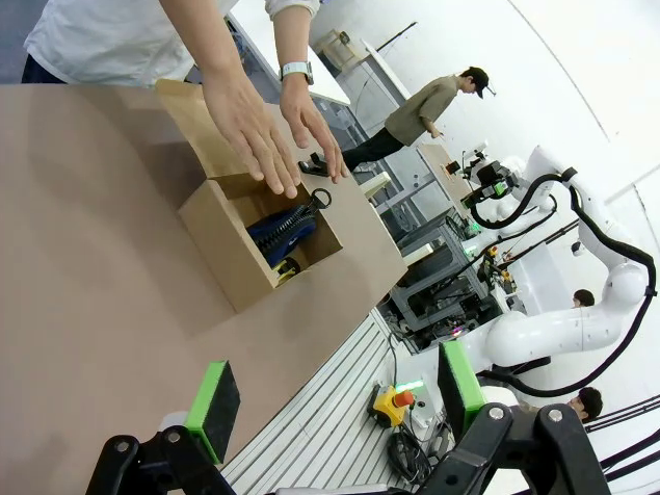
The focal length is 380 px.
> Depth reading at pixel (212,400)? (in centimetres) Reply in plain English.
Its depth is about 12 cm.
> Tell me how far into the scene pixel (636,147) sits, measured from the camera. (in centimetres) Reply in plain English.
Depth: 296 cm.
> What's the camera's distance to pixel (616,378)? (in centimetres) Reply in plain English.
I'd estimate 286 cm.
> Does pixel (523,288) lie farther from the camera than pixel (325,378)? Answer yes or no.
Yes
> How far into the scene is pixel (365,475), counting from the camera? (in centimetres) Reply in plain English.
Looks like 74 cm.
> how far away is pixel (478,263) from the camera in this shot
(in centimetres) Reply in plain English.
Looks like 256 cm.
